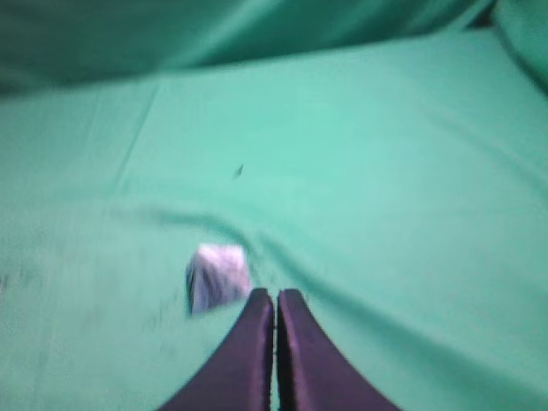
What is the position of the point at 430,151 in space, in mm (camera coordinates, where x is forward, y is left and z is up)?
(479, -172, 60)

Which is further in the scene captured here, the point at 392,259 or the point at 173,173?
the point at 173,173

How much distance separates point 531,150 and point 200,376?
47.0 centimetres

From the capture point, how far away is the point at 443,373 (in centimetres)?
32.8

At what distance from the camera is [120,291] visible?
44.0cm

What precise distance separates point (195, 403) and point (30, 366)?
414mm

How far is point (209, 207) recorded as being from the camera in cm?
49.4

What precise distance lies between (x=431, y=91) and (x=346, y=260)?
10.76 inches

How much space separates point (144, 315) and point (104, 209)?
17.5 centimetres

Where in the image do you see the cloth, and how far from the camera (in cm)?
(203, 219), 48.3 cm

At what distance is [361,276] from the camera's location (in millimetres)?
396

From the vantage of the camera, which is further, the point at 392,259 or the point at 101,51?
the point at 101,51

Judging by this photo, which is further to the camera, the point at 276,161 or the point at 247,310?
the point at 276,161

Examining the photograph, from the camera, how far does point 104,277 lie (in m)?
0.457

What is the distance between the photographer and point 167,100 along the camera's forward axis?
680 mm

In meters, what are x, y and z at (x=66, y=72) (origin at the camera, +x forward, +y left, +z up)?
(0.779, 0.373, 0.240)

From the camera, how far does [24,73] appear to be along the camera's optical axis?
2.595ft

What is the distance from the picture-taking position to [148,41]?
720 millimetres
